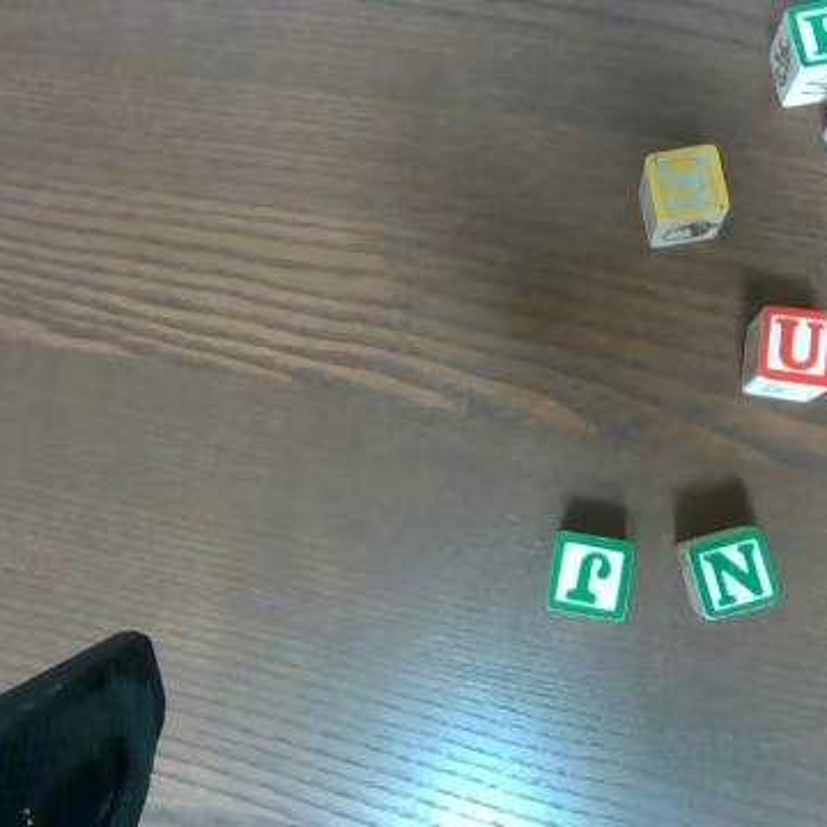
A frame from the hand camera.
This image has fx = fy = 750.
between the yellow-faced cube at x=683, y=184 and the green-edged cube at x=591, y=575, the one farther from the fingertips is the yellow-faced cube.
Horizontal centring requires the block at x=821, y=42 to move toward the left.
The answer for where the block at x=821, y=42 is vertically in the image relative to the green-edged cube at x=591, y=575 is up.
